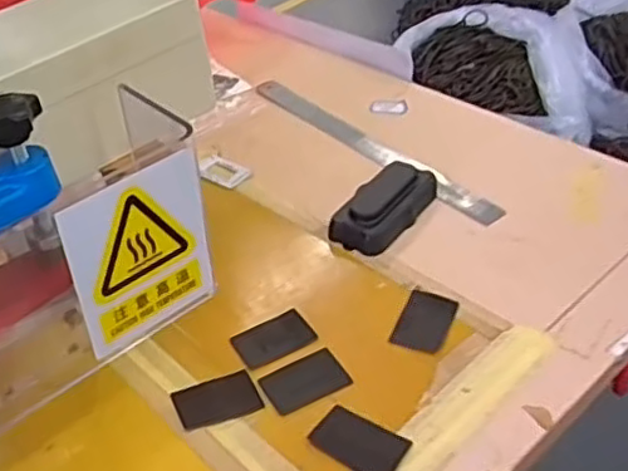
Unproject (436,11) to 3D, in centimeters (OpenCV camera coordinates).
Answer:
(40.3, -74.2, 250.6)

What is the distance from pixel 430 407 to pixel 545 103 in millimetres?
1737

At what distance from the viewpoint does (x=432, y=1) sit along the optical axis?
8.216ft

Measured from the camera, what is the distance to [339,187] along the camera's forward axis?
686mm

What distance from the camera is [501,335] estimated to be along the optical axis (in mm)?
545

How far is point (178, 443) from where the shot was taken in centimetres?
47.4

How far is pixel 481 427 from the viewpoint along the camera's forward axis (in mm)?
491

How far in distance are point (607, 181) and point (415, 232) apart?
18.3 centimetres

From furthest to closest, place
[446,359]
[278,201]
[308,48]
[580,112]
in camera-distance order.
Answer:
1. [580,112]
2. [308,48]
3. [278,201]
4. [446,359]

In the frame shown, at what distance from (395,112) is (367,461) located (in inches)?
16.68

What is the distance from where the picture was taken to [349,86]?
849 mm

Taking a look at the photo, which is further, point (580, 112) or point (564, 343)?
point (580, 112)

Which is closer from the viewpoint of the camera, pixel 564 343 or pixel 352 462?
pixel 352 462

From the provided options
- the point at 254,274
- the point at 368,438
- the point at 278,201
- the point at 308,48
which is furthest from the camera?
the point at 308,48

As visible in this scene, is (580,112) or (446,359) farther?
(580,112)

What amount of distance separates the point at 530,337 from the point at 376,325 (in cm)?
10.5

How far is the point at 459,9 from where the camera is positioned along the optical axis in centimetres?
235.8

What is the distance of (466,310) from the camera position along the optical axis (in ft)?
1.856

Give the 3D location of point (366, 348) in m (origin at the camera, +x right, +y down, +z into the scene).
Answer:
(0.035, 0.078, 0.535)

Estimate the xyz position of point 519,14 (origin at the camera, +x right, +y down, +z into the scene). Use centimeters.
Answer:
(60.4, -65.7, 226.9)

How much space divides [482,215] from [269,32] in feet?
1.441

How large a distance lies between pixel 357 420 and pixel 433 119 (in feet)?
1.195

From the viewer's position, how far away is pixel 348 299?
1.883 feet
